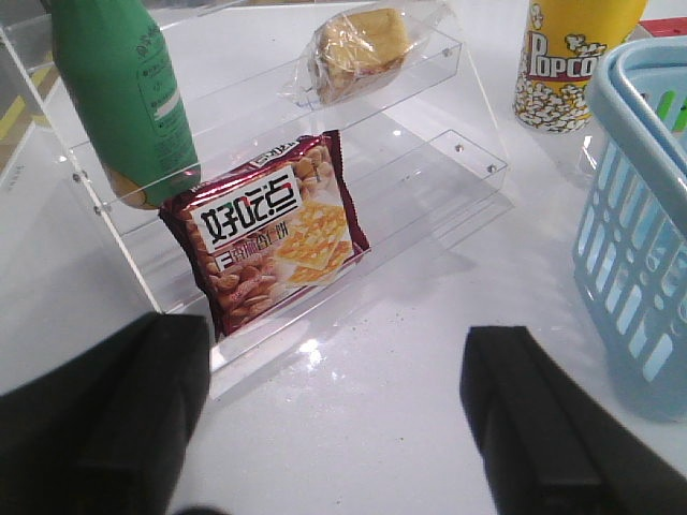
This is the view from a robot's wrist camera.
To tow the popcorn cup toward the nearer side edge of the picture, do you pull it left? no
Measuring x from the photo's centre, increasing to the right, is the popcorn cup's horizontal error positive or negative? positive
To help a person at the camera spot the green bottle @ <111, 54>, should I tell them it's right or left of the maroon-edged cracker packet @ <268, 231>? left
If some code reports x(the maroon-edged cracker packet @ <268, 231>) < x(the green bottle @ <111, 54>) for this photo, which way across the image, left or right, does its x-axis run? left
